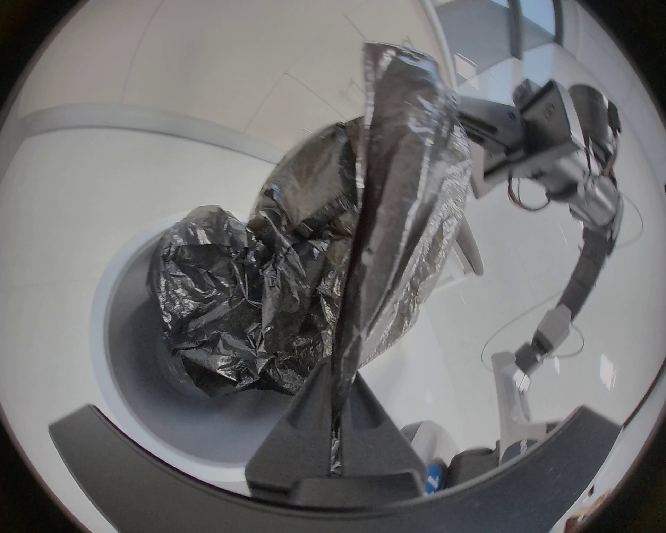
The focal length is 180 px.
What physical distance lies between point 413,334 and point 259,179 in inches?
43.16

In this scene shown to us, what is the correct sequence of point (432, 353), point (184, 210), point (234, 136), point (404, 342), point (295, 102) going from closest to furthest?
1. point (184, 210)
2. point (295, 102)
3. point (234, 136)
4. point (404, 342)
5. point (432, 353)

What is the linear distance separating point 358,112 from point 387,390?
105.0cm

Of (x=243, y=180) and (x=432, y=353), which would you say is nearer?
(x=243, y=180)

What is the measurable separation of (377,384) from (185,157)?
3.187ft

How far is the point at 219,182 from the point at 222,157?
135mm

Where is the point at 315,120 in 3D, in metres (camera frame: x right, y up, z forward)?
(-0.059, 0.500, 0.508)

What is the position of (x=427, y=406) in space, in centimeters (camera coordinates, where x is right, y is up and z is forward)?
(52.6, -77.1, 76.2)

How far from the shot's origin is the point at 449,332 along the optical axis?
3.989ft

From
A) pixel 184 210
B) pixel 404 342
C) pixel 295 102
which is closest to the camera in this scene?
pixel 184 210

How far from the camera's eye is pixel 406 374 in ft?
2.425

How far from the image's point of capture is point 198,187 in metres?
0.391

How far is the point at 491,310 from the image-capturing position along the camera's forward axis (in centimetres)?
101.8

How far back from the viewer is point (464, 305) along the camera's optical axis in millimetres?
1148

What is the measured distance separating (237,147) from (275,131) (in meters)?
0.167

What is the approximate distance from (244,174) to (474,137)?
0.643m

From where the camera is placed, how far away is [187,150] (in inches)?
15.46

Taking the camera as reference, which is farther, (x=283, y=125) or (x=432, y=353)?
(x=432, y=353)

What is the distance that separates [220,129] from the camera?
42.7cm

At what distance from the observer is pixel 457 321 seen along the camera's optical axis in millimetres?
1181

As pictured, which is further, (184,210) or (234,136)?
(234,136)

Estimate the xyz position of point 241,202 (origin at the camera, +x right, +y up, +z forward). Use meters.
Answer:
(-0.273, 0.192, 0.484)

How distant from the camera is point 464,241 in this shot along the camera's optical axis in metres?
0.409
